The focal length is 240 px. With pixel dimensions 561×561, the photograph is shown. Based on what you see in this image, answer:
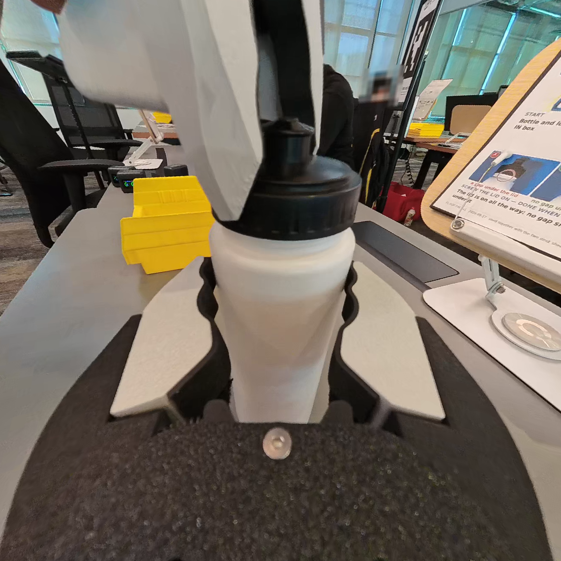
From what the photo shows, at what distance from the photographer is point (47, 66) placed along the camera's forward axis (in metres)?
1.147

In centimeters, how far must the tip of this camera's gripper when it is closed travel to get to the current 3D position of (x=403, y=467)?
11.0

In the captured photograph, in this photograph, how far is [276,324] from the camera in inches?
4.28

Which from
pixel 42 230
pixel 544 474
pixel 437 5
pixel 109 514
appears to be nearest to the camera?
pixel 109 514

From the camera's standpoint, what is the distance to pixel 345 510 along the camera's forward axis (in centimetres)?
4.1

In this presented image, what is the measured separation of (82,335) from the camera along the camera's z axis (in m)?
0.283

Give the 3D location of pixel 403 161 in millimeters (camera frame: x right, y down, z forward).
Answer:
(2174, -2107, 4175)

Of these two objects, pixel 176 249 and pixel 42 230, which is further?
pixel 42 230

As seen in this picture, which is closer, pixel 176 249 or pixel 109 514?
pixel 109 514

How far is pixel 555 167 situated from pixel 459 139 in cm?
270.3

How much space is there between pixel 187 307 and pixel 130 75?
7.1 cm

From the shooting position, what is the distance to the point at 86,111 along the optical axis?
2.044 m

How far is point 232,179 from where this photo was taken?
0.229ft

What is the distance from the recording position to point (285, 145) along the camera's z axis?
84 mm

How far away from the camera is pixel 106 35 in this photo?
0.061 meters

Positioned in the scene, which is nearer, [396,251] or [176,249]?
[176,249]

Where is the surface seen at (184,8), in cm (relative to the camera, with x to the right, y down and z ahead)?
(-1.9, -5.3, 4.6)

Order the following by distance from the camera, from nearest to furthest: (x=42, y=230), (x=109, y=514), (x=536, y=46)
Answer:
(x=109, y=514), (x=42, y=230), (x=536, y=46)

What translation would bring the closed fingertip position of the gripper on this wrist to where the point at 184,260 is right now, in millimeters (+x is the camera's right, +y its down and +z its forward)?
(-160, -23, 251)

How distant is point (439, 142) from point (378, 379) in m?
2.979

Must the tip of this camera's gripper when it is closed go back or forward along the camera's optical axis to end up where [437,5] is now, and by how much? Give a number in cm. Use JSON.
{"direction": "forward", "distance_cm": 52.8}

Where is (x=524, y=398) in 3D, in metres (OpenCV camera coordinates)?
(0.253, 0.123, 0.244)

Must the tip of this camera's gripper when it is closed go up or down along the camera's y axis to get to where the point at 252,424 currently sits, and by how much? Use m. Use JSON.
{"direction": "down", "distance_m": 0.043}

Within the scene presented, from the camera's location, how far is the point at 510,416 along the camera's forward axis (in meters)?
0.229

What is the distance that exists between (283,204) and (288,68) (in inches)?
2.87

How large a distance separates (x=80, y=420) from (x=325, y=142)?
123.5 cm

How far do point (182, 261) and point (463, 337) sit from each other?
425 millimetres
